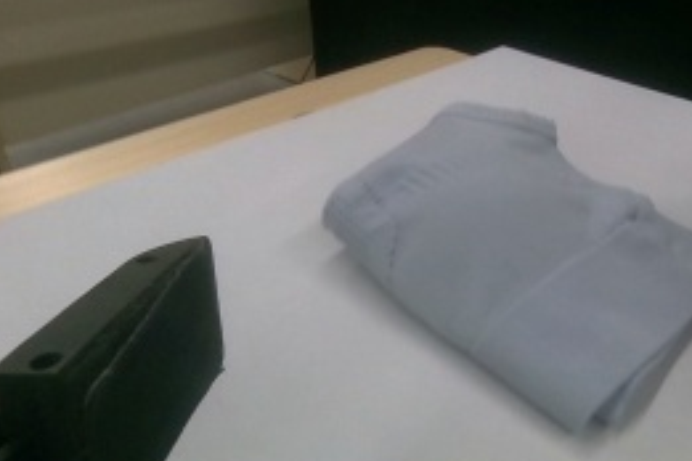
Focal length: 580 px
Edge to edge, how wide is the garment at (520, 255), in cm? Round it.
17
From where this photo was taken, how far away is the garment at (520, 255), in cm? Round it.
26
